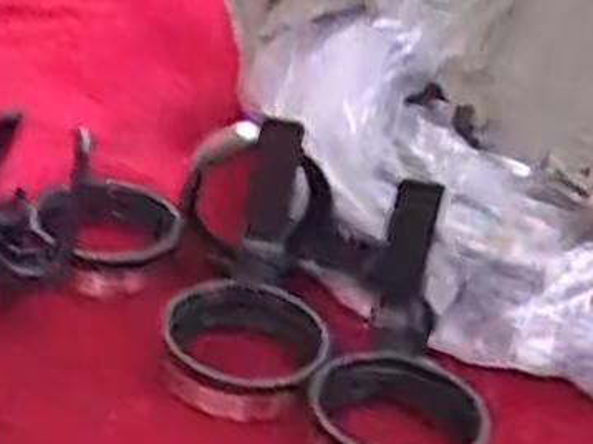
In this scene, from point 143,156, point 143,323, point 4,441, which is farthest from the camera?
point 143,156

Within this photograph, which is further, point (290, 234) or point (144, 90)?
point (144, 90)

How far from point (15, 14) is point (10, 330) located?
16.99 inches

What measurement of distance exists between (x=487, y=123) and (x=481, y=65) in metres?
0.032

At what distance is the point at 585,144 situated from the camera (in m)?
0.632

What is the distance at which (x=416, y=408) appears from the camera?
53.3 cm

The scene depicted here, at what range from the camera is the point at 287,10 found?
2.412 ft

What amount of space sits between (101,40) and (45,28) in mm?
49

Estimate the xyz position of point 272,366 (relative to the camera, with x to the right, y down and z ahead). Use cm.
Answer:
(-1.1, 6.8, 57.9)

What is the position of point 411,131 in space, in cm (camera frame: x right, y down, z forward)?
(5.9, -4.6, 64.8)

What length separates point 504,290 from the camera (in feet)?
1.894

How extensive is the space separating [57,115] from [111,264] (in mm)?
249

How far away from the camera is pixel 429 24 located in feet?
2.314

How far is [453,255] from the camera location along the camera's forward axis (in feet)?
1.967

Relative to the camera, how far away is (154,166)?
2.494 feet

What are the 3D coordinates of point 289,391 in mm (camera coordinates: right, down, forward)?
(-3, 71, 514)

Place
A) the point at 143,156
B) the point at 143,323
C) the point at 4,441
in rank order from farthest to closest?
the point at 143,156
the point at 143,323
the point at 4,441

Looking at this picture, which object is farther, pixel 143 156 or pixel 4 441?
pixel 143 156

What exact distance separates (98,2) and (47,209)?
1.274 feet

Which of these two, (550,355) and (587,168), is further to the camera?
(587,168)

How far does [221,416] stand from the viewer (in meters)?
0.520

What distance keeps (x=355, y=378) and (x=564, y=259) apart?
11.8 cm

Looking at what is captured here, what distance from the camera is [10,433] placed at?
0.523 metres
